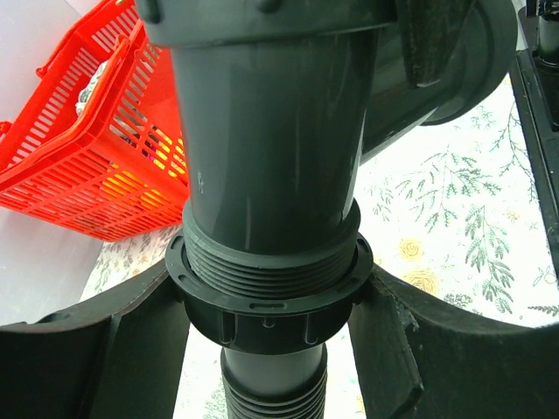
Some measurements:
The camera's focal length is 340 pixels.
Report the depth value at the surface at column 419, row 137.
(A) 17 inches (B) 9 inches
A
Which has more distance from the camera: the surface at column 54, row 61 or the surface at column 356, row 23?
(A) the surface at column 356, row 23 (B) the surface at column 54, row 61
B
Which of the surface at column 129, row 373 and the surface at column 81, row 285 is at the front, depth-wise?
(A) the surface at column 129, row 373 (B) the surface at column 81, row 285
A
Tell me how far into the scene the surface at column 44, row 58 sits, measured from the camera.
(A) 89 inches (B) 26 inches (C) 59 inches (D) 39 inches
B
